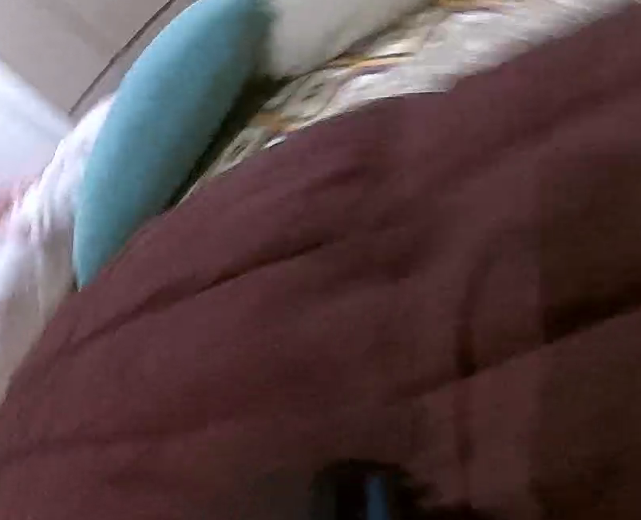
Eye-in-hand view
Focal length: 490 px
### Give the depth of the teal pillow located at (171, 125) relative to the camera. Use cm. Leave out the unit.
56.5

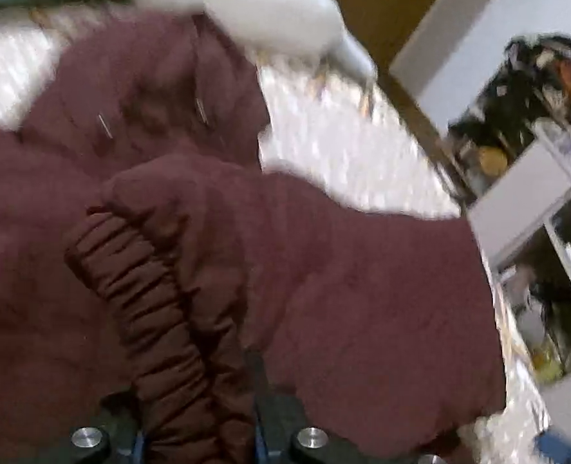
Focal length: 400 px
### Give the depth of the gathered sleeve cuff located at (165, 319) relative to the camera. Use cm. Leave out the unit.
10.6

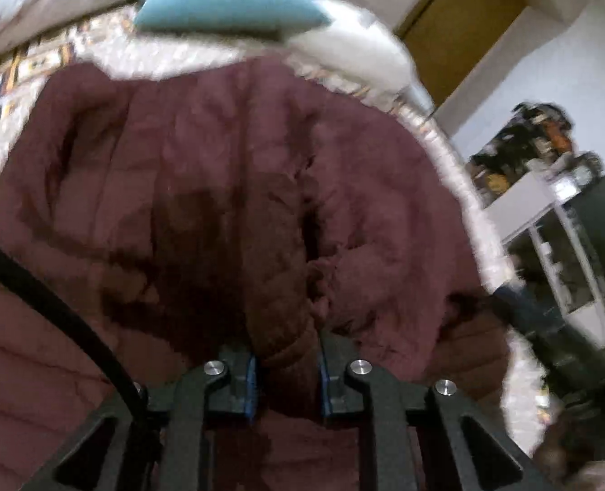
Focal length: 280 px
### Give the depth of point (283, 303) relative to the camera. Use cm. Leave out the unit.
9.3

